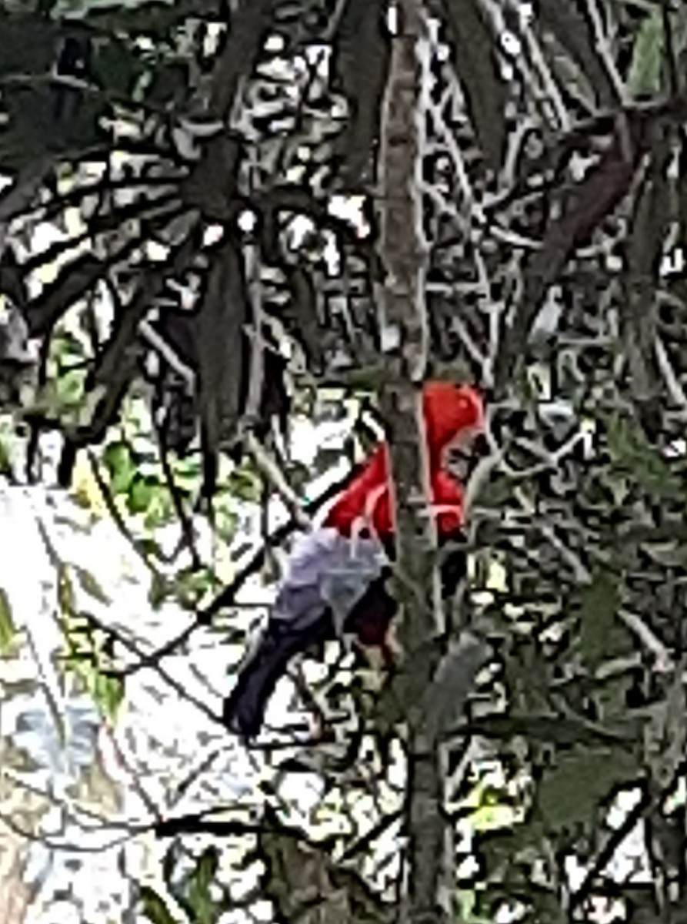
The camera's distance to the red bird seen at (354, 559) comes out to 2.7 m.
Relative to the camera, the point at (232, 396) sits at a depth of 2.3 m.
In camera coordinates, the point at (664, 610) has a depth of 2.4 m.
Straight-line distance, the point at (232, 396) to the red bird seen at (354, 559): 0.4 m.
In camera coordinates, the point at (363, 559) has a depth of 2.7 m.
The range from the camera to the point at (421, 695) is 2.2 m.
Measured in 3D, the distance from the point at (363, 559) to the point at (421, 695) is 0.6 m.
